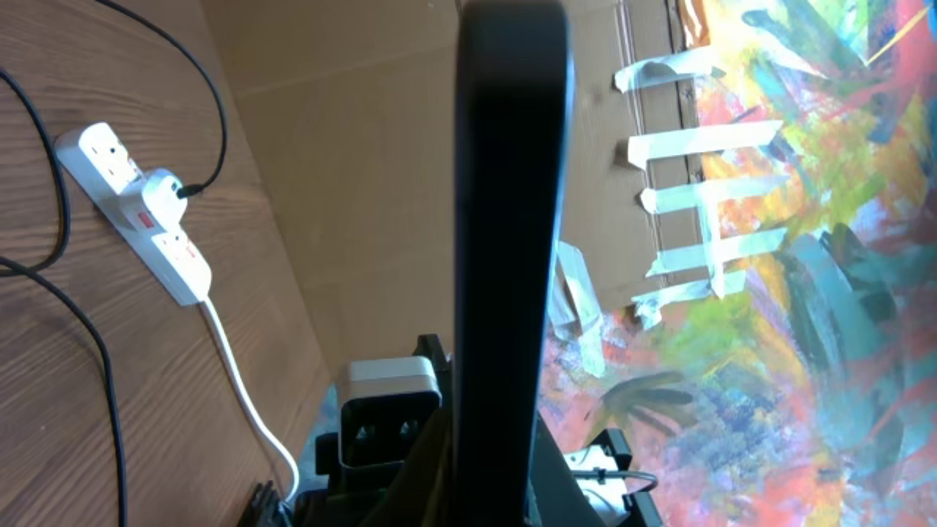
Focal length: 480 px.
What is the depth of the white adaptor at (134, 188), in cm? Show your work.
True size ≈ 19.4 cm
Opposite edges: (85, 129), (209, 279)
Size in the image = √((209 - 85)² + (279 - 129)²) = 195 px
Depth = focal length · true size / size in the image = 480 · 19.4 / 195 = 47.8 cm
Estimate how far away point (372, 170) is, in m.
0.912
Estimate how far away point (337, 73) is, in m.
0.868
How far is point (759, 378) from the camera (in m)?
1.103
